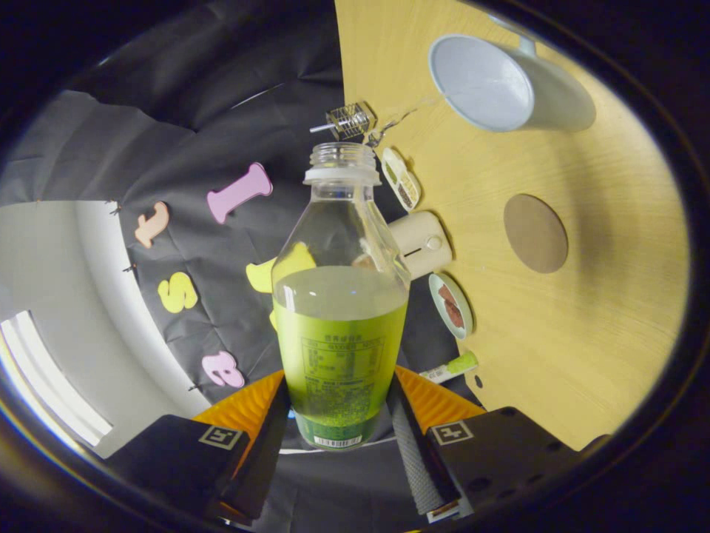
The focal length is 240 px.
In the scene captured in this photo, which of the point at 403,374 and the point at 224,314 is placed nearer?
the point at 403,374

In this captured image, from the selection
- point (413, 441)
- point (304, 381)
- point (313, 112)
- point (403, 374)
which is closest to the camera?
point (413, 441)

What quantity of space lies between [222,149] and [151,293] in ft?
2.704

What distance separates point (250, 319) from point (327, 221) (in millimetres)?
864

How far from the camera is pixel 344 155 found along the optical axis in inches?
3.59

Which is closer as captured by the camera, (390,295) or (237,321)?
(390,295)

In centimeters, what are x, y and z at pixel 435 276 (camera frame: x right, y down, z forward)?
(22.9, 3.2, 65.4)

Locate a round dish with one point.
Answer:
(451,305)

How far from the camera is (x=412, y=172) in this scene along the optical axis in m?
0.588

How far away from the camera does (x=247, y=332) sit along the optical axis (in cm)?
83.2

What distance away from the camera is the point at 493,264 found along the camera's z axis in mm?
411

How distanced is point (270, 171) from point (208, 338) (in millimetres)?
826

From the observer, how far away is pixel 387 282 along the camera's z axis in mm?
88

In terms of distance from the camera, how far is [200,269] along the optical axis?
798 mm

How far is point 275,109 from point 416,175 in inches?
24.65

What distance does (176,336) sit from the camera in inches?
33.67

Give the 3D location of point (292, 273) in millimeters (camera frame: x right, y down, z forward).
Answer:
(-23, 3, 87)

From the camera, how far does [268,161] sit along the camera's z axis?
725mm
